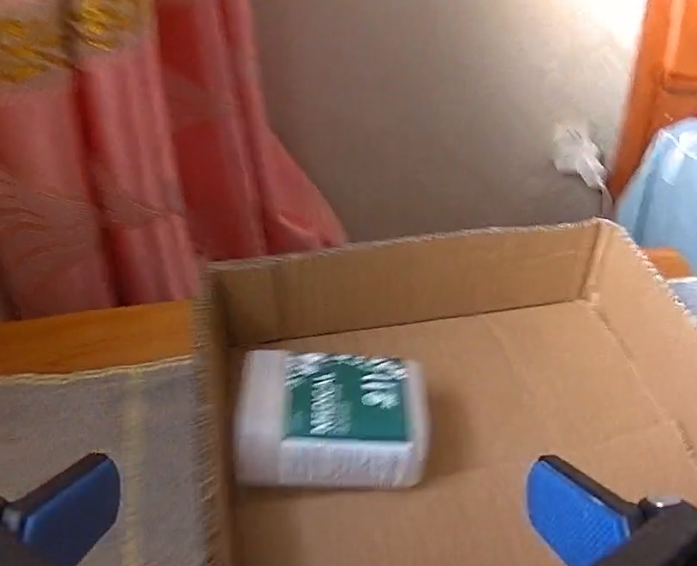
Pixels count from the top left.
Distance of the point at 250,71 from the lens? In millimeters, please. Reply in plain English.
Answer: The point at 250,71 sits 683 millimeters from the camera.
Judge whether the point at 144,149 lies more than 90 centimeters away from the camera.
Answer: No.
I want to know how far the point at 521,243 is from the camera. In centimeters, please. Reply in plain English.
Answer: The z-distance from the camera to the point at 521,243 is 36.9 centimeters.
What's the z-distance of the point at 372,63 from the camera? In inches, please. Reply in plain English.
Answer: The estimated depth of the point at 372,63 from the camera is 40.0 inches.
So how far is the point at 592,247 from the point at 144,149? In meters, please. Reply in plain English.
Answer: The 3D distance between the point at 592,247 and the point at 144,149 comes to 0.326 meters.
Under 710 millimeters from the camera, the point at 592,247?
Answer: Yes.
